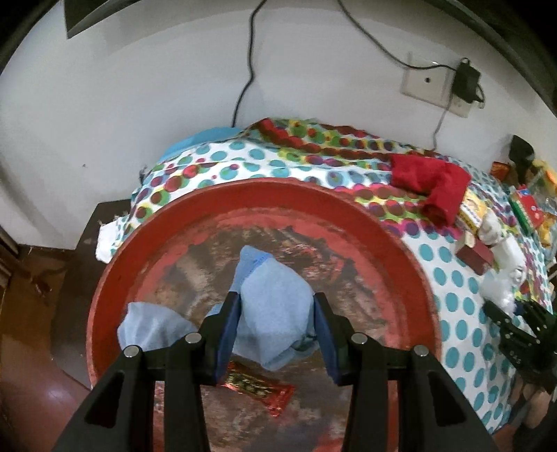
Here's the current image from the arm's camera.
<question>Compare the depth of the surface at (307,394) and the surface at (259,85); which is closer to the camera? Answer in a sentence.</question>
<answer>That would be the surface at (307,394).</answer>
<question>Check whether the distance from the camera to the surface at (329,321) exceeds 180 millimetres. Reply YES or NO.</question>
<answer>NO</answer>
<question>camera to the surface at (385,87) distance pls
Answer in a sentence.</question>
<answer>I'd say 257 millimetres.</answer>
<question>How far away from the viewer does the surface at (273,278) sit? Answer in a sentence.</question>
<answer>Its depth is about 113 millimetres.</answer>
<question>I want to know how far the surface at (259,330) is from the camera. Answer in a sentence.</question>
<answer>It's roughly 99 millimetres from the lens.</answer>
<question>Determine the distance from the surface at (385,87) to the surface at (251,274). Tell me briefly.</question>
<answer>Just about 369 millimetres.</answer>
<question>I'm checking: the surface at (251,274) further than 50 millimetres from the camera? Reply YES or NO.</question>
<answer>YES</answer>
